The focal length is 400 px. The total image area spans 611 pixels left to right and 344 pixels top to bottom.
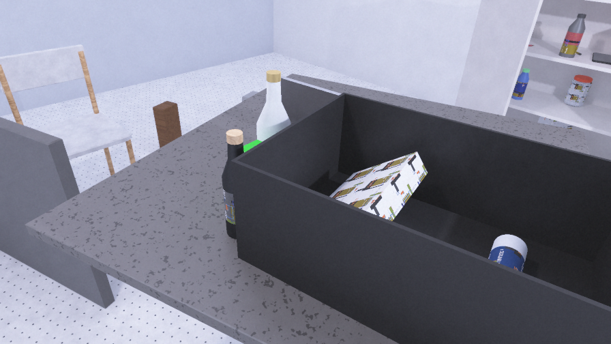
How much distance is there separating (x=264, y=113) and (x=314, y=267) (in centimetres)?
34.8

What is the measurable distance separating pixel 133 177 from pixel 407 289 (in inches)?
29.26

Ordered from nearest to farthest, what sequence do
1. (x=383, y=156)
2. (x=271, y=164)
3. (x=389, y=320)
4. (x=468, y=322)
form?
1. (x=468, y=322)
2. (x=389, y=320)
3. (x=271, y=164)
4. (x=383, y=156)

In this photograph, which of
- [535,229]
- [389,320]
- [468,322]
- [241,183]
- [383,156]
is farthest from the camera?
[383,156]

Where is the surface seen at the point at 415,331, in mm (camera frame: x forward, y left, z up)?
(595, -166, -240)

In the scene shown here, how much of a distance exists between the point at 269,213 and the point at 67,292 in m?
1.583

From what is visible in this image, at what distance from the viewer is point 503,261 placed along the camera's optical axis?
70.5 cm

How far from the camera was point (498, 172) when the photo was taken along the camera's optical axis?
2.691ft

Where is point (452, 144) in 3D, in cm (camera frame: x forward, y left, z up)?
(84.8, -31.5, 5.9)

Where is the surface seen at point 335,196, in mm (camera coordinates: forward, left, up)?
(856, -66, -52)

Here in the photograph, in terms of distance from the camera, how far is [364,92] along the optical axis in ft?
5.158

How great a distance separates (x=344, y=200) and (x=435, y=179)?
0.251 m

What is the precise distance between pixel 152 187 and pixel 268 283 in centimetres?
42.6

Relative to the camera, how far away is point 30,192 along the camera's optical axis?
4.955 feet

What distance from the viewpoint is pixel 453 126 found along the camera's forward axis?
83.1cm

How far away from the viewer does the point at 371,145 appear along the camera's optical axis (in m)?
0.962

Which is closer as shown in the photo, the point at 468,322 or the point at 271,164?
the point at 468,322

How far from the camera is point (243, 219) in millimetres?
710

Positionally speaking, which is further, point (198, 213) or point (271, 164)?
point (198, 213)

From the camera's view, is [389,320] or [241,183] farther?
[241,183]

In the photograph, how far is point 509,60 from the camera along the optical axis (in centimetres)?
164.2

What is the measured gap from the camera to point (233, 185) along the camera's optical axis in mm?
683

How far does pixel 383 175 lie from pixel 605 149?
1738 mm
